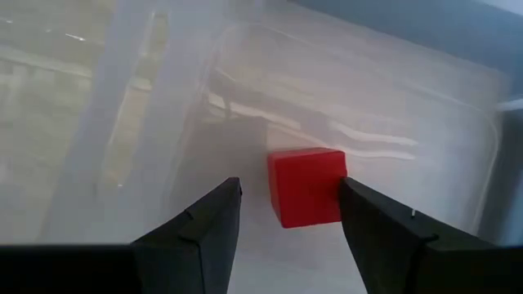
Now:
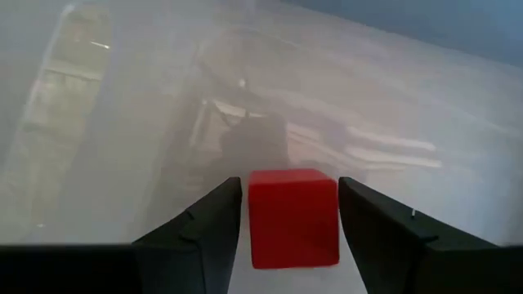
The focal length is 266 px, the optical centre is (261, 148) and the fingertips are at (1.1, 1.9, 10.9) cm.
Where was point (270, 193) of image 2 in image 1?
[291, 165]
